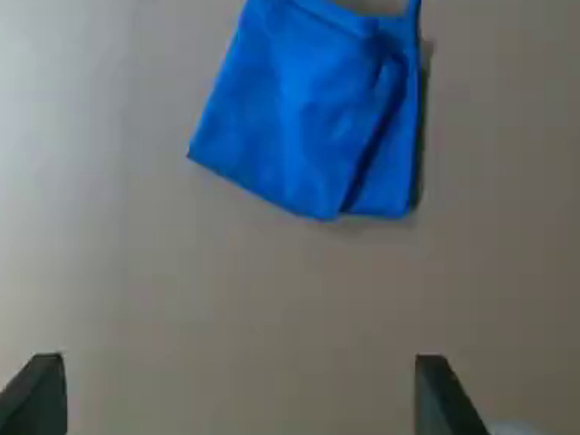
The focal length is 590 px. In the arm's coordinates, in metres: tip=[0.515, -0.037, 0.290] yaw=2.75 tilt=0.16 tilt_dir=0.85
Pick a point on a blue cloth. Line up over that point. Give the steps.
Blue cloth: at (313, 103)
Spot straight below the gripper: (285, 129)
Error right in the picture ≈ 0.020 m
Error up in the picture ≈ 0.019 m
Picture right, in the arm's axes = (cos(yaw), sin(yaw)) = (cos(2.75), sin(2.75)) = (-0.924, 0.382)
Picture up, in the arm's axes = (-sin(yaw), cos(yaw)) = (-0.382, -0.924)
Move = error right × picture right + error up × picture up = 0.020 × (-0.924, 0.382) + 0.019 × (-0.382, -0.924) = (-0.026, -0.010) m
Target = tip + move = (0.515, -0.037) + (-0.026, -0.010) = (0.489, -0.047) m
Length of the move = √((-0.026)² + (-0.010)²) = 0.028 m
Lined up already (within 0.02 m)? 0.028 ≥ 0.02, so no
